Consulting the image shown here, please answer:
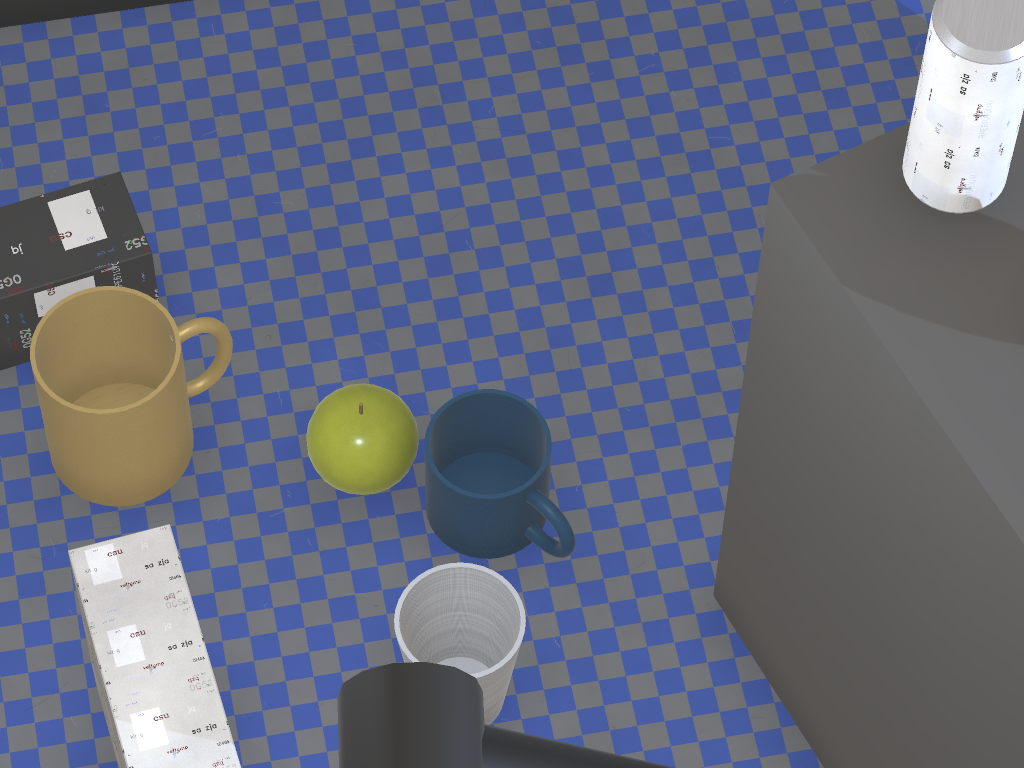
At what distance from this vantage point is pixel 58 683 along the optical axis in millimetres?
2051

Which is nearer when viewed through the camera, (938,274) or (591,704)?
(938,274)

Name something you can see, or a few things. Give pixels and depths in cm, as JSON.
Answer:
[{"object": "can", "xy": [967, 104], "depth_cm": 161.3}, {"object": "mug", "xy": [116, 370], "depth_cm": 214.4}]

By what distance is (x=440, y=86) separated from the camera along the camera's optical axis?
2.289 metres

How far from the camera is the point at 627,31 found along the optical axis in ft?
7.597

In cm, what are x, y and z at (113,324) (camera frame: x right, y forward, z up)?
(-24.9, 209.8, 3.7)

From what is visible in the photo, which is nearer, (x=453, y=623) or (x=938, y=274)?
(x=938, y=274)

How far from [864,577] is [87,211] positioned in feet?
1.961

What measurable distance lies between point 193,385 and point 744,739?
41.5 centimetres

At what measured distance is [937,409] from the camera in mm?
1635

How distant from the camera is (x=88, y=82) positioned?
90.04 inches

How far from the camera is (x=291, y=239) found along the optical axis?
2.222m

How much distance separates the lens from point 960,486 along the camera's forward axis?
1639mm

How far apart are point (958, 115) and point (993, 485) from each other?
180 millimetres

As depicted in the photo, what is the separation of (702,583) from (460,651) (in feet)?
0.525

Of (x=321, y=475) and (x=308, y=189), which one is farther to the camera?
(x=308, y=189)

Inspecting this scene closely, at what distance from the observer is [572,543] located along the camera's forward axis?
2.051m

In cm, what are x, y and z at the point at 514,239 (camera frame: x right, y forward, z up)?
(0.2, 222.5, 9.6)
